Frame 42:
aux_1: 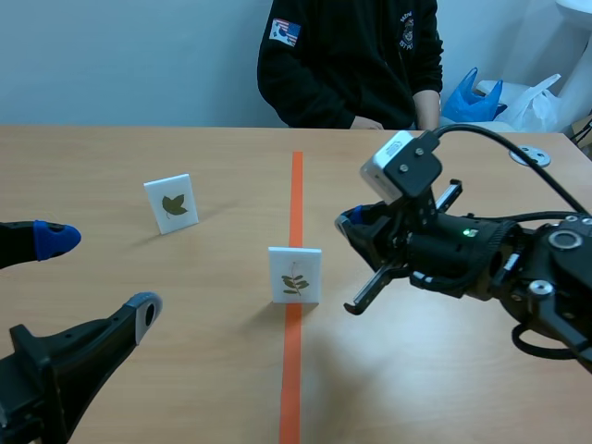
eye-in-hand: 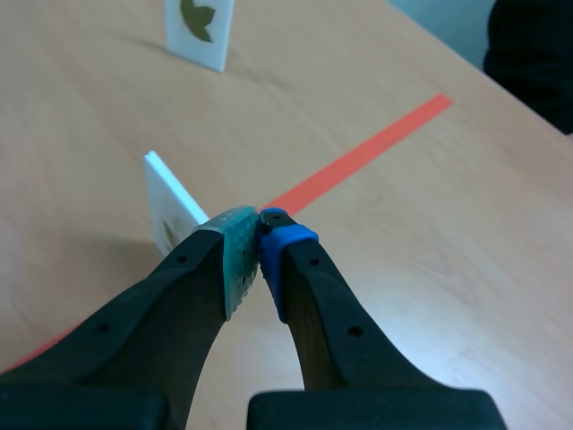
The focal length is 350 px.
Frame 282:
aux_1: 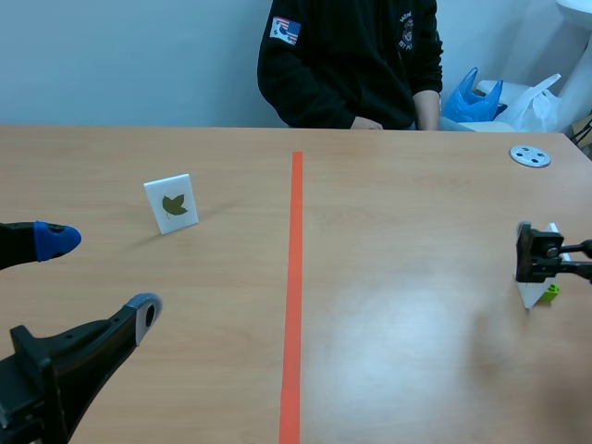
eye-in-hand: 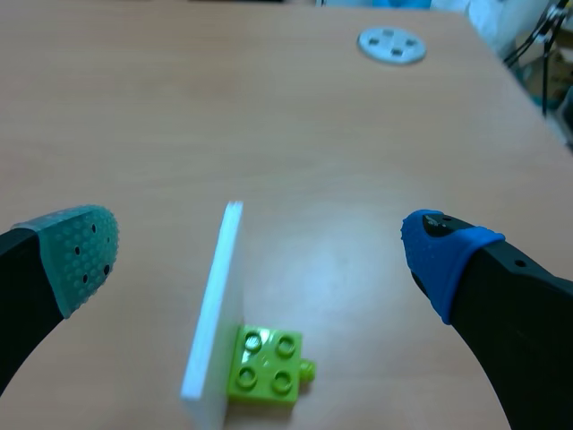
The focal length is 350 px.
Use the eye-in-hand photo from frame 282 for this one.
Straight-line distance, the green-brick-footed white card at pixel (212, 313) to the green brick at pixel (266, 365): 7.6cm.
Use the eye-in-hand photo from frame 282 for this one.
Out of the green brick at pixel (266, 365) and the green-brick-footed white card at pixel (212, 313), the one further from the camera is the green brick.
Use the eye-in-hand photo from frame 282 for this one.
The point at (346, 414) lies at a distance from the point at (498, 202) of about 19.4cm.
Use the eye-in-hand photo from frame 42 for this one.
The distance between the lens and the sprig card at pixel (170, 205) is 17.6cm.
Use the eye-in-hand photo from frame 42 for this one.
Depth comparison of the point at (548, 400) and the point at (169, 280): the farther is the point at (548, 400).
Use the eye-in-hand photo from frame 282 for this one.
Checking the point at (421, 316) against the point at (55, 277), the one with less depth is the point at (55, 277).
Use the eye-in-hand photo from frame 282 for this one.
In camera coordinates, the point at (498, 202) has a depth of 26.7cm.
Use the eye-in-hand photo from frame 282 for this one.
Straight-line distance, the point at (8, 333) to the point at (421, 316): 19.8cm.
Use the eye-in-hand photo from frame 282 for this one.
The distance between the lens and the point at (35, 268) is 7.8cm.
